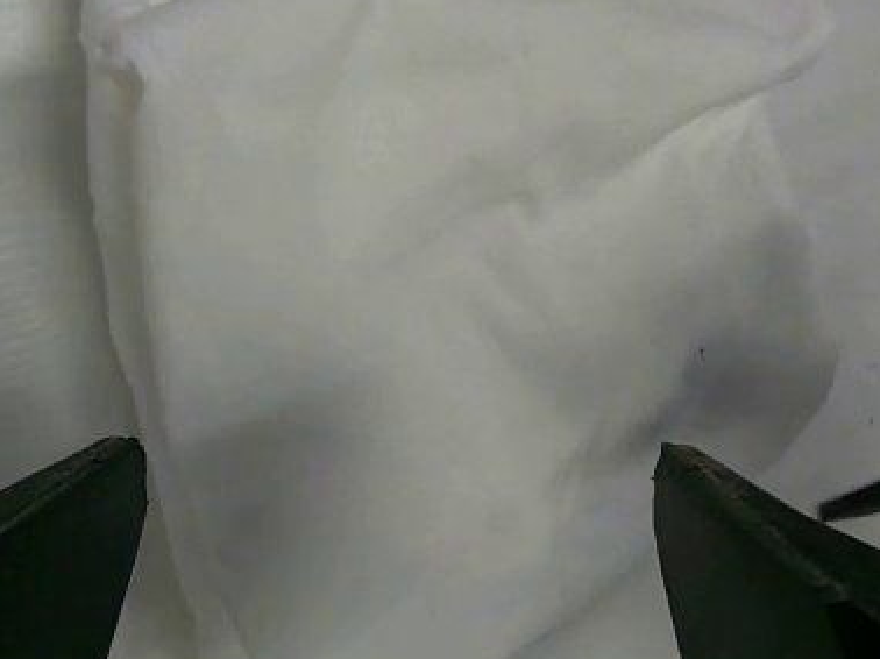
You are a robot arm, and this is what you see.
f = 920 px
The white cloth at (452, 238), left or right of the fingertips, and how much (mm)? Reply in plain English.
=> I'd say 12 mm right.
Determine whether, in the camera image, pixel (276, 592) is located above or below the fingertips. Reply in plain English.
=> In the camera image, pixel (276, 592) is below the fingertips.
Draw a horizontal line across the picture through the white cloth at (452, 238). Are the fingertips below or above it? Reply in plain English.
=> The fingertips appear below the white cloth at (452, 238) in the picture.
